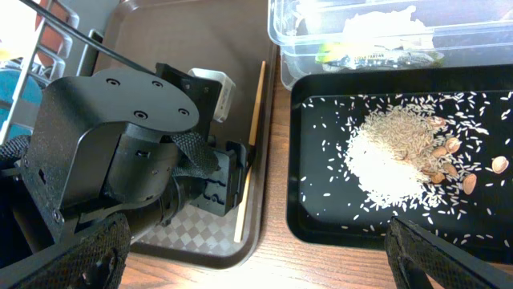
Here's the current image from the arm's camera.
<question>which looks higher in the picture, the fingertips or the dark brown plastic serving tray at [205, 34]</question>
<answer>The dark brown plastic serving tray at [205, 34].</answer>
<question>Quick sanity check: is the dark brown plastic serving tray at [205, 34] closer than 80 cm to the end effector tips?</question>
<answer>Yes.</answer>
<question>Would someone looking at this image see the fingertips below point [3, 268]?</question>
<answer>No.</answer>
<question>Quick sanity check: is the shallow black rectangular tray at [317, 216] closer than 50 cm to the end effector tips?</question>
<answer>Yes.</answer>
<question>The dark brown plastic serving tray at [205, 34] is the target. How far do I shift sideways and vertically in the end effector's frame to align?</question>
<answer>Left by 7.8 cm, then up by 5.7 cm.</answer>
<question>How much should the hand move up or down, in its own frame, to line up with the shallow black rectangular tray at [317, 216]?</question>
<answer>Down by 12.8 cm.</answer>
